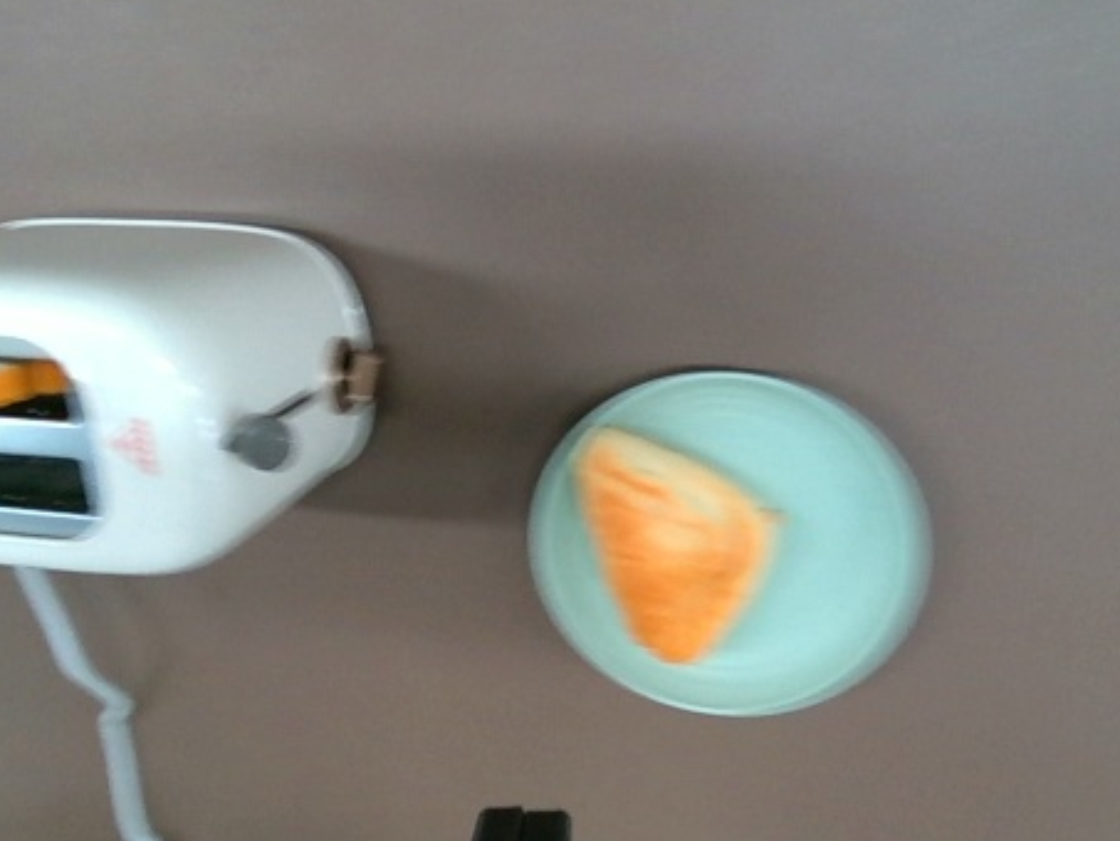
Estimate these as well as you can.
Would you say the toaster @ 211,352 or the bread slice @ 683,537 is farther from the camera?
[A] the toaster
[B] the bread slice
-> [B]
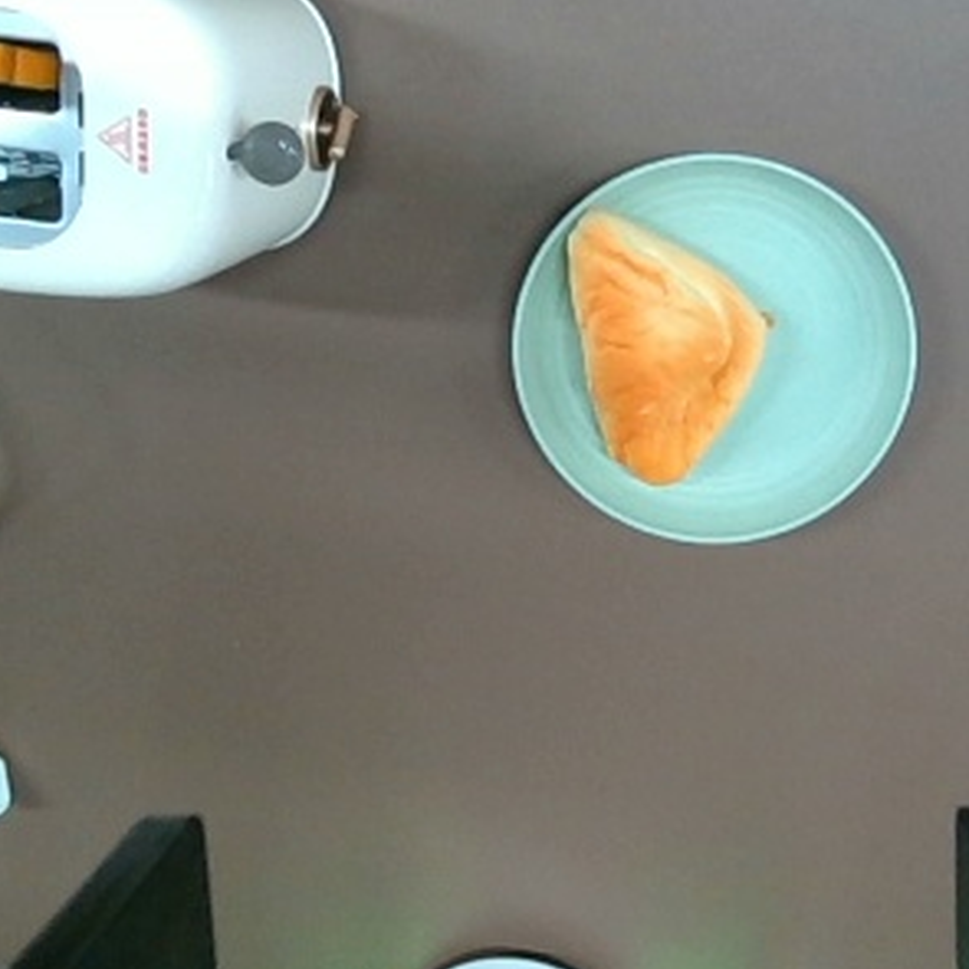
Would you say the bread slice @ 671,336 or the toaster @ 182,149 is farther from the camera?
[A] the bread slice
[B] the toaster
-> [A]
